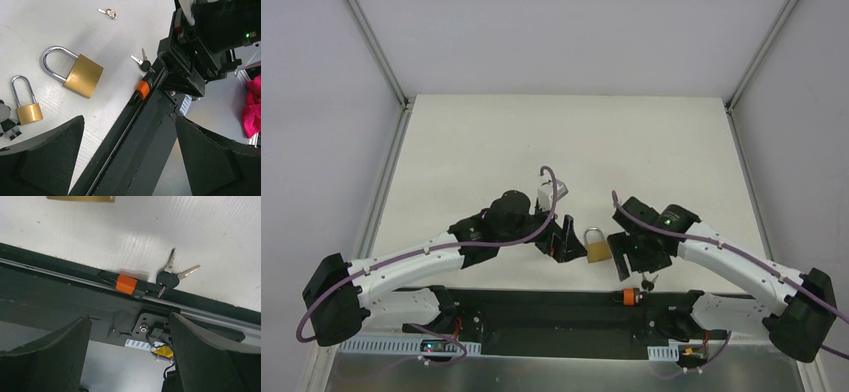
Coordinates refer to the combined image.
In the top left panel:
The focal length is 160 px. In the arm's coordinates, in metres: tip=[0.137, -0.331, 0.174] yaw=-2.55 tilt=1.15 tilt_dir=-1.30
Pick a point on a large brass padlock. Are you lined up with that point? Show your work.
Large brass padlock: at (77, 71)
Going straight down, the gripper lands at: (78, 122)
Gap right in the image ≈ -0.011 m
Gap up in the image ≈ 0.087 m
Image right, in the arm's axes = (cos(yaw), sin(yaw)) = (cos(-2.55), sin(-2.55)) = (-0.830, -0.558)
Image up, in the arm's axes = (-sin(yaw), cos(yaw)) = (0.558, -0.830)
Move = gap right × image right + gap up × image up = -0.011 × (-0.830, -0.558) + 0.087 × (0.558, -0.830) = (0.058, -0.066) m
Goal = tip + move = (0.137, -0.331) + (0.058, -0.066) = (0.195, -0.397) m
Distance to move = √(0.058² + (-0.066)²) = 0.088 m
Lined up (within 0.02 m)? 0.088 ≥ 0.02, so no
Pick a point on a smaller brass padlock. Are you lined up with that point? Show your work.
Smaller brass padlock: at (26, 108)
Going straight down, the gripper lands at: (78, 122)
Gap right in the image ≈ -0.077 m
Gap up in the image ≈ 0.019 m
Image right, in the arm's axes = (cos(yaw), sin(yaw)) = (cos(-2.55), sin(-2.55)) = (-0.830, -0.558)
Image up, in the arm's axes = (-sin(yaw), cos(yaw)) = (0.558, -0.830)
Move = gap right × image right + gap up × image up = -0.077 × (-0.830, -0.558) + 0.019 × (0.558, -0.830) = (0.075, 0.027) m
Goal = tip + move = (0.137, -0.331) + (0.075, 0.027) = (0.212, -0.304) m
Distance to move = √(0.075² + 0.027²) = 0.080 m
Lined up (within 0.02 m)? 0.080 ≥ 0.02, so no
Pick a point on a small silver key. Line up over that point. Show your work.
Small silver key: at (109, 13)
Going straight down, the gripper lands at: (78, 122)
Gap right in the image ≈ 0.053 m
Gap up in the image ≈ 0.231 m
Image right, in the arm's axes = (cos(yaw), sin(yaw)) = (cos(-2.55), sin(-2.55)) = (-0.830, -0.558)
Image up, in the arm's axes = (-sin(yaw), cos(yaw)) = (0.558, -0.830)
Move = gap right × image right + gap up × image up = 0.053 × (-0.830, -0.558) + 0.231 × (0.558, -0.830) = (0.085, -0.221) m
Goal = tip + move = (0.137, -0.331) + (0.085, -0.221) = (0.222, -0.552) m
Distance to move = √(0.085² + (-0.221)²) = 0.237 m
Already lined up (within 0.02 m)? 0.237 ≥ 0.02, so no
